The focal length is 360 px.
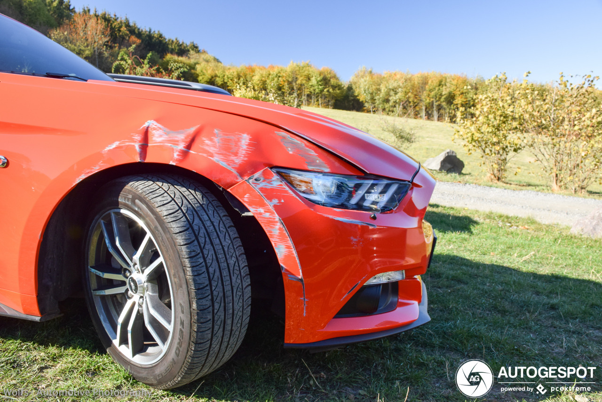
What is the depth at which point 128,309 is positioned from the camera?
1554 millimetres

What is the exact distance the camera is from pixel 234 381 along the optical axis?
5.24 ft

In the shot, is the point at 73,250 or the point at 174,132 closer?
the point at 174,132

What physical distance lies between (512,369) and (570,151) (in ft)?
33.6

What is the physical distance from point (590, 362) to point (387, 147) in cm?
168

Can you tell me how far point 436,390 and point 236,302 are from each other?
1.02 m

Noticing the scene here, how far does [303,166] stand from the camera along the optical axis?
135 centimetres

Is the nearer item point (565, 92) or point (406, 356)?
point (406, 356)

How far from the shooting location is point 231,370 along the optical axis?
1.67m

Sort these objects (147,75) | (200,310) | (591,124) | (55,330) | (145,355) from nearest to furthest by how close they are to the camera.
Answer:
1. (200,310)
2. (145,355)
3. (55,330)
4. (591,124)
5. (147,75)

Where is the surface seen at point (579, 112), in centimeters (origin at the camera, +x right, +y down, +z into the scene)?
(723, -230, 941)

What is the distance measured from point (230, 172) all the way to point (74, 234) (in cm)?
89

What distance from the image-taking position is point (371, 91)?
4603 cm

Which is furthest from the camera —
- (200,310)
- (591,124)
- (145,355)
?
(591,124)

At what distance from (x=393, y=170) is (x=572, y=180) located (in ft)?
36.4

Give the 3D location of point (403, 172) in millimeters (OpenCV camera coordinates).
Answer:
(443, -121, 1571)

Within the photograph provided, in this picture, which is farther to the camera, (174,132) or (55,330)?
(55,330)

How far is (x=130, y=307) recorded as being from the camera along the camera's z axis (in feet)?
5.10

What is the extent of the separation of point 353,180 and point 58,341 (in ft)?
5.44

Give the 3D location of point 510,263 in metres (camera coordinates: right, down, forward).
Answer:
(2.23, 0.66, 3.86)

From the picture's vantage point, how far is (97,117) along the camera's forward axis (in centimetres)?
146

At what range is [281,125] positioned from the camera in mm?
1405

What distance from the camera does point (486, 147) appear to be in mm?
11344
